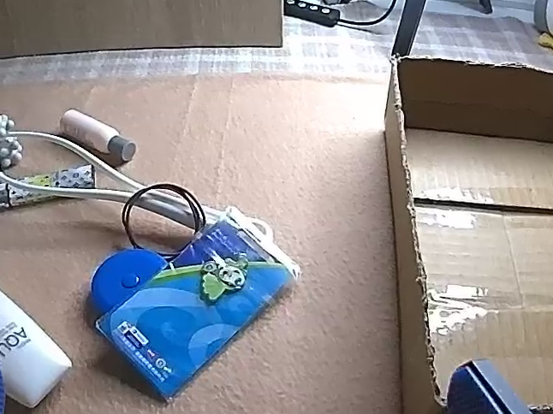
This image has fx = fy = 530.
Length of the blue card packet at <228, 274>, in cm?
11 cm
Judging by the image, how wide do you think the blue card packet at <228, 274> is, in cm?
6 cm
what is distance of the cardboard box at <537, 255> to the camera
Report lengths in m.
0.31 m
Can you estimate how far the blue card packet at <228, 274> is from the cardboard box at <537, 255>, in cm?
21 cm
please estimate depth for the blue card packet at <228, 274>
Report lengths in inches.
12 in
